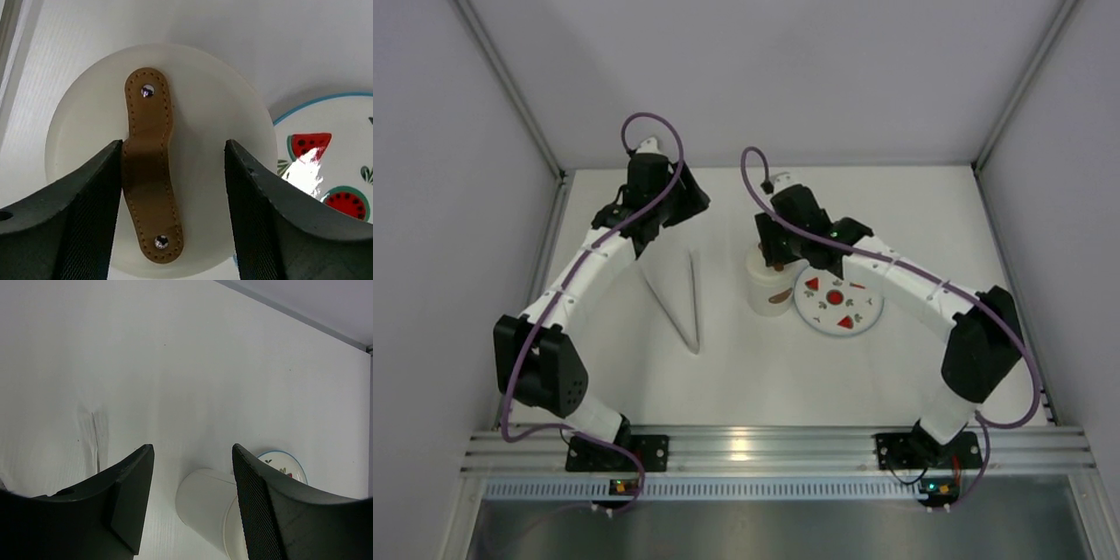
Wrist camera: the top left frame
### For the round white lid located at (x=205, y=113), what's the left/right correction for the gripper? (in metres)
Right: 0.013 m.

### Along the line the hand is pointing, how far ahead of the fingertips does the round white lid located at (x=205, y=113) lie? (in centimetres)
0.8 cm.

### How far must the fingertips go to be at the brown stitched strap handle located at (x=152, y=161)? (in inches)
0.6 in.

